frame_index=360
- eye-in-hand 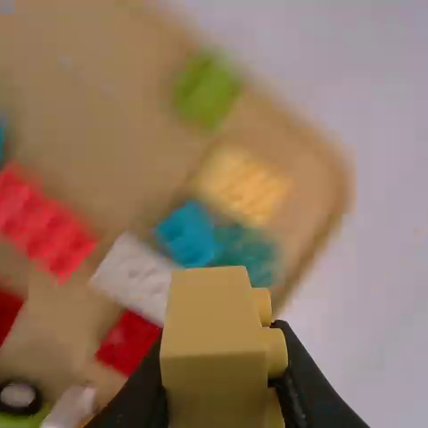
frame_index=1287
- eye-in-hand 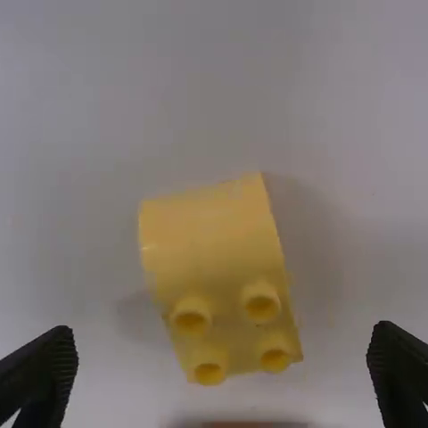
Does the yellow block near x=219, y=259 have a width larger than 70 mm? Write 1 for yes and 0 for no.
0

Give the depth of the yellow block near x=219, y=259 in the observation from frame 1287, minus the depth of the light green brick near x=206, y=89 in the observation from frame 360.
-110 mm

